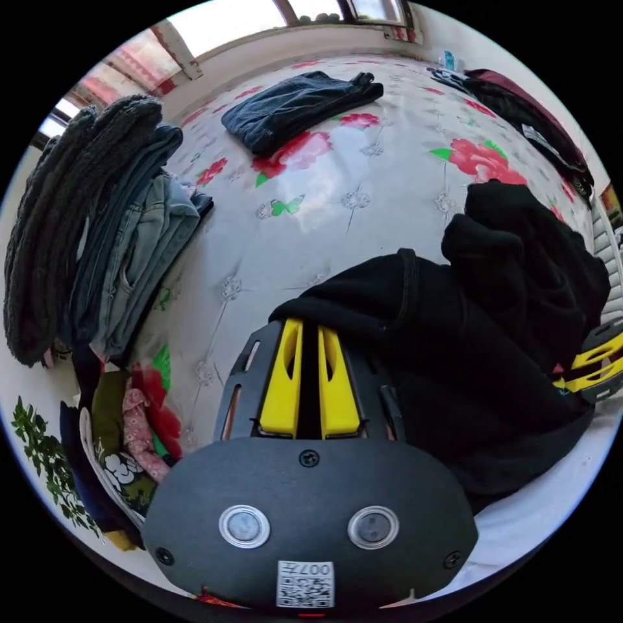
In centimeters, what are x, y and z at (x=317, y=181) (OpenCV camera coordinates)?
(0.6, -19.1, 21.8)

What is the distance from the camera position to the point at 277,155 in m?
0.246

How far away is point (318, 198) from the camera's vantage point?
0.699 ft

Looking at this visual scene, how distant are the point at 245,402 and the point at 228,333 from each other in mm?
166

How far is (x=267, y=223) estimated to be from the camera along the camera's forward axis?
224 mm

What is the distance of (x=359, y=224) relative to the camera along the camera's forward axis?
0.196 m

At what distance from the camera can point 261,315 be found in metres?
0.206

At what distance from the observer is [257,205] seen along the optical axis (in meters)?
0.233

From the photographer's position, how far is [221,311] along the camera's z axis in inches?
8.61

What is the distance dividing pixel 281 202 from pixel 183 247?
0.617ft

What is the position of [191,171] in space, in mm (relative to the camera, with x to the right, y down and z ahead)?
(-312, -370, 312)

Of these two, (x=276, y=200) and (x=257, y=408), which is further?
(x=276, y=200)

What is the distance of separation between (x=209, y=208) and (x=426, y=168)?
35.5 cm

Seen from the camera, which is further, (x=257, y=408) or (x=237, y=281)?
(x=237, y=281)

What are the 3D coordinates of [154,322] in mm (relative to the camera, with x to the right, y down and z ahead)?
(-279, 10, 249)

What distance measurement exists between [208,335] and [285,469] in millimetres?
221

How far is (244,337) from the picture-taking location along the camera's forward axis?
0.679ft

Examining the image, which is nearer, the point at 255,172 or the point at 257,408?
the point at 257,408

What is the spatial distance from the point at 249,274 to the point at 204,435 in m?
0.236

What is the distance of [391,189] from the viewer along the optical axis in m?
0.193

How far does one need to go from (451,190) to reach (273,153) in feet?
0.986
